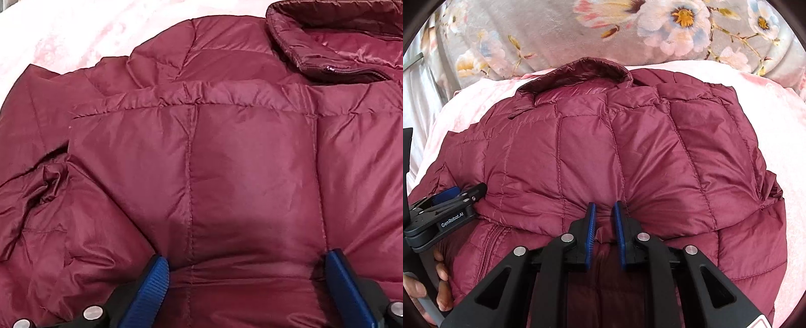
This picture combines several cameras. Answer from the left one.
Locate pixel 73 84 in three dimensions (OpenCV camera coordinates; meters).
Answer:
(-0.108, -0.066, 0.202)

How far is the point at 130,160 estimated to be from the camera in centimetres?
12.0

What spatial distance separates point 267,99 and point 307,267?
82 millimetres

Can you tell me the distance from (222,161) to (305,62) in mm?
116

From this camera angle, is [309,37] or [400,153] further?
[309,37]

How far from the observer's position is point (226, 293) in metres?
0.10

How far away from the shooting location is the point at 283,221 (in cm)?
10.1

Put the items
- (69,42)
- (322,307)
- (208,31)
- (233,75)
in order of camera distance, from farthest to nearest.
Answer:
(69,42)
(208,31)
(233,75)
(322,307)

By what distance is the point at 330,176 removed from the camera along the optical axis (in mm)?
109

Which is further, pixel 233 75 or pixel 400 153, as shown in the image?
pixel 233 75

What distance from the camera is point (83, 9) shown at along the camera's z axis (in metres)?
0.30

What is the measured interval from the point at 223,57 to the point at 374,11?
155 mm

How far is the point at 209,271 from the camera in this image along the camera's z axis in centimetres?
10.3

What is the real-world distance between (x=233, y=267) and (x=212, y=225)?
0.063 ft

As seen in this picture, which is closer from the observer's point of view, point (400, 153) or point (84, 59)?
point (400, 153)

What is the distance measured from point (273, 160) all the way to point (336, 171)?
0.096 ft

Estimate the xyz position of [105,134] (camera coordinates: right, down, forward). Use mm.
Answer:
(-47, -15, 127)

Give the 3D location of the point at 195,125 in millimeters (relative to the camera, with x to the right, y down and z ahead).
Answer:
(-3, -18, 124)

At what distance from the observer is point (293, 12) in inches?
8.46

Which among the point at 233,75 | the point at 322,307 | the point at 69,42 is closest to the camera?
the point at 322,307

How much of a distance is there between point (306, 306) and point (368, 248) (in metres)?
0.04

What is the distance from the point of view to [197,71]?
199 millimetres

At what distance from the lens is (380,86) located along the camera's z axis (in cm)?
13.3
